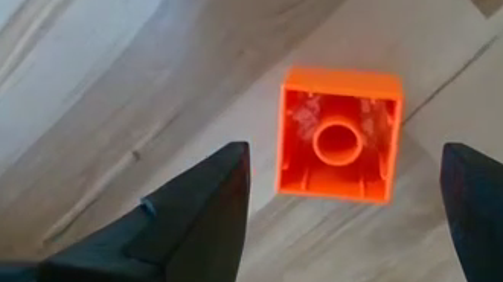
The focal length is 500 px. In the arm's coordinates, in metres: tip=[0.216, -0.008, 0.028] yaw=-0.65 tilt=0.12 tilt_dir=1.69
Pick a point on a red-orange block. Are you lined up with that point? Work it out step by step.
Red-orange block: pixel (340, 115)
Going straight down, the gripper lands at: (353, 127)
Gap right in the picture ≈ -0.004 m
Gap up in the picture ≈ 0.003 m
Picture right, in the arm's axes = (cos(yaw), sin(yaw)) = (cos(-0.65), sin(-0.65)) = (0.796, -0.605)
Picture up, in the arm's axes = (-sin(yaw), cos(yaw)) = (0.605, 0.796)
Move = gap right · picture right + gap up · picture up = -0.004 · (0.796, -0.605) + 0.003 · (0.605, 0.796) = (-0.001, 0.005) m
Target = tip + move = (0.216, -0.008) + (-0.001, 0.005) = (0.215, -0.003) m
Distance to move = √((-0.001)² + 0.005²) = 0.005 m
Lined up (within 0.02 m)? 0.005 < 0.02, so yes
